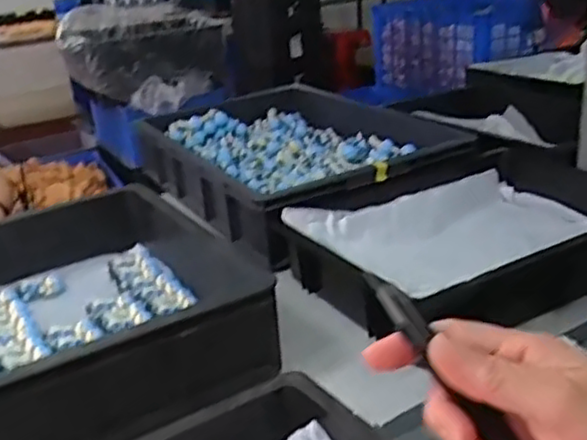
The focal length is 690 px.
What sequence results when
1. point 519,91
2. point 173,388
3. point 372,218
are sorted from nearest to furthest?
point 173,388 < point 372,218 < point 519,91

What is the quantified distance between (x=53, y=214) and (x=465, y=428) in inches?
29.98

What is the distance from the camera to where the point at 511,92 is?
124.6 cm

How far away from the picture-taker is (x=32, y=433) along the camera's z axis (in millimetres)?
648

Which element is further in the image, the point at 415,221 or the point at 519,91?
the point at 519,91

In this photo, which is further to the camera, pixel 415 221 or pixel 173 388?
pixel 415 221

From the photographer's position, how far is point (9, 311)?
2.862 feet

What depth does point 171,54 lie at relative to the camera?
2.29 metres

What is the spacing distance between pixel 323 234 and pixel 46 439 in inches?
17.40

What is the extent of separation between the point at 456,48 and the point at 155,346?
5.944 ft

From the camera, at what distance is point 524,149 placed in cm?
98.4

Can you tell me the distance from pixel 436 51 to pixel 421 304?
171.4cm

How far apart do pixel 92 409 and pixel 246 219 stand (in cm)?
40.3

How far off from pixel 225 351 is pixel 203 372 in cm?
3.0

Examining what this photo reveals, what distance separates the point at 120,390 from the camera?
2.214ft

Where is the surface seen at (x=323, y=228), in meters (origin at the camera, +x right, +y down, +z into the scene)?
(0.041, 0.012, 0.946)

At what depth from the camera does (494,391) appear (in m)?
0.30

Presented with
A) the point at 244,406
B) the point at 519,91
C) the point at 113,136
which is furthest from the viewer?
the point at 113,136

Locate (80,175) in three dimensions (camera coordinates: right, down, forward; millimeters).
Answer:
(-779, -163, 2490)

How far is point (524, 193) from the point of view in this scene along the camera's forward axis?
1.01 metres

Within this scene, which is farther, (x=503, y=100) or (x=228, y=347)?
(x=503, y=100)

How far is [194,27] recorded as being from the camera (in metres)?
2.27

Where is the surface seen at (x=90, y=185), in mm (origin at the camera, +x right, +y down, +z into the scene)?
(-720, -122, 2417)
